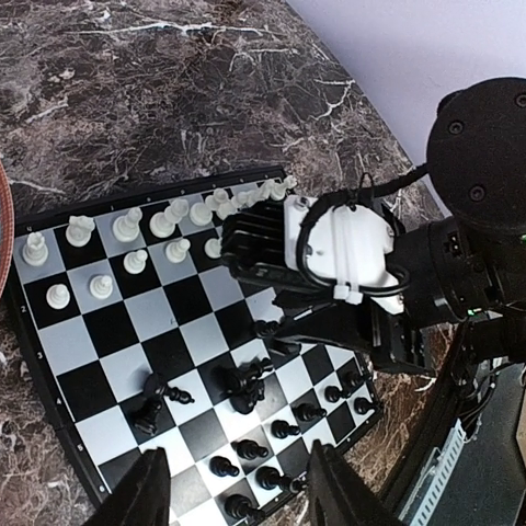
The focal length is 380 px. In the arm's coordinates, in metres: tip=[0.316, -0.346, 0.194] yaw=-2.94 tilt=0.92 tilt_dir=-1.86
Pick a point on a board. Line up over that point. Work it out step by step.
Board: pixel (87, 389)
Going straight down, the gripper lands at: (109, 423)
Error right in the image ~ -0.016 m
Error up in the image ~ 0.023 m
Image right, in the arm's axes = (cos(yaw), sin(yaw)) = (cos(-2.94), sin(-2.94)) = (-0.980, -0.200)
Image up, in the arm's axes = (-sin(yaw), cos(yaw)) = (0.200, -0.980)
Move = error right * image right + error up * image up = -0.016 * (-0.980, -0.200) + 0.023 * (0.200, -0.980) = (0.020, -0.019) m
New position = tip + move = (0.316, -0.346) + (0.020, -0.019) = (0.336, -0.365) m
Distance to move = sqrt(0.020**2 + (-0.019)**2) = 0.028 m
Lined up to begin with (within 0.02 m)? 0.028 >= 0.02, so no
